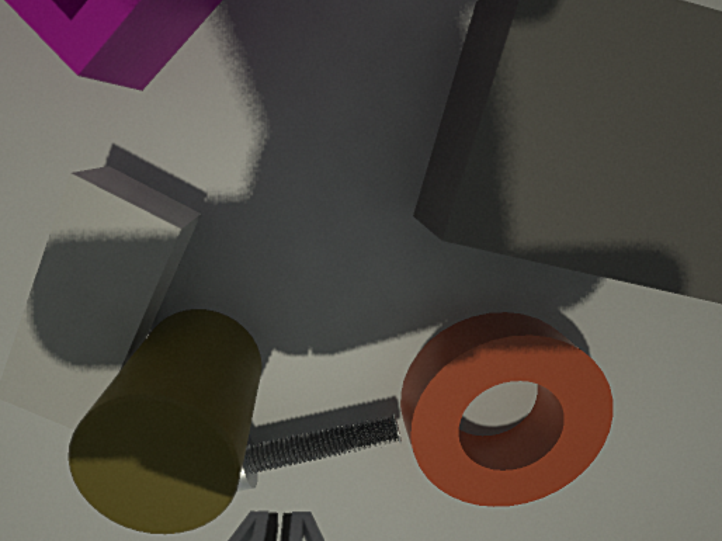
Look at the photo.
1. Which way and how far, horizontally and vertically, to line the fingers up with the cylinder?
24 mm to the left, 21 mm up
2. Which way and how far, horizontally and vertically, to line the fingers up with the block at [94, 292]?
51 mm to the left, 41 mm up
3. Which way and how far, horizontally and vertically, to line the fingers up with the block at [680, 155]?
86 mm to the right, 76 mm up
